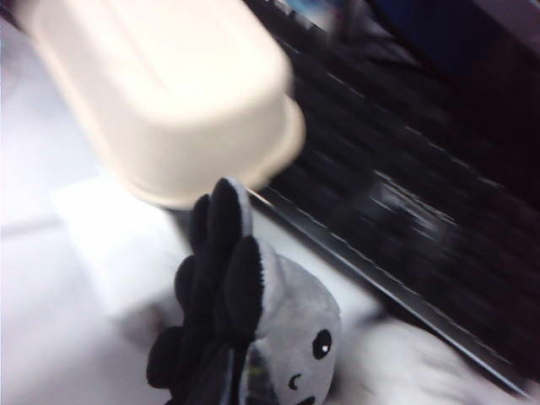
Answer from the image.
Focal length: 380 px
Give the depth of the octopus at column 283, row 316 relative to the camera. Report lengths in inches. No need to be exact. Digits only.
4

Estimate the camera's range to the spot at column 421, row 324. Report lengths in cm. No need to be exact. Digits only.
21

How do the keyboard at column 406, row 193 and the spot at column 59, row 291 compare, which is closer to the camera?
spot at column 59, row 291

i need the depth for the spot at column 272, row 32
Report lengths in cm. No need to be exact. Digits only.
27

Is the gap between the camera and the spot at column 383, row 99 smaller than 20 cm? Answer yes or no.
no

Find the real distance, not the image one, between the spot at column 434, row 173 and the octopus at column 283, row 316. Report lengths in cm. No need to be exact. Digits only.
18

